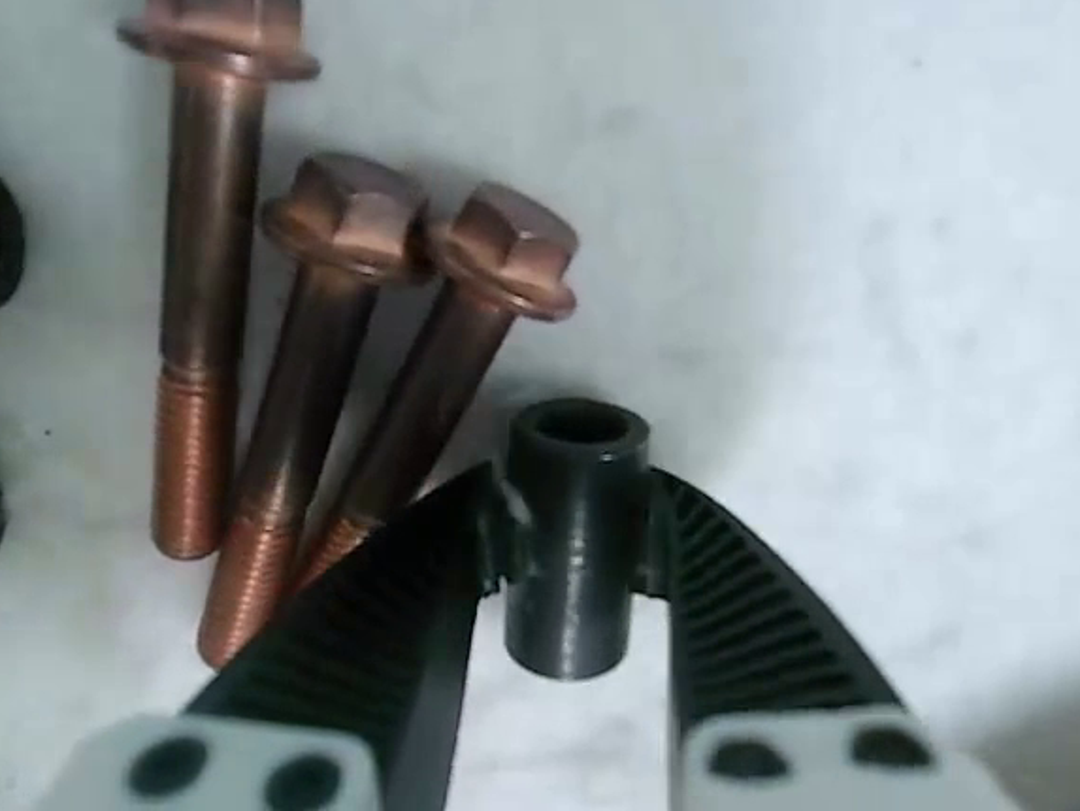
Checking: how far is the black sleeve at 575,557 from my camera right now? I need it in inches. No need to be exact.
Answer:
4 in
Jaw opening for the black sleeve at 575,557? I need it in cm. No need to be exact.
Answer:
2 cm
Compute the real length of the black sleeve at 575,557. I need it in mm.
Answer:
40 mm
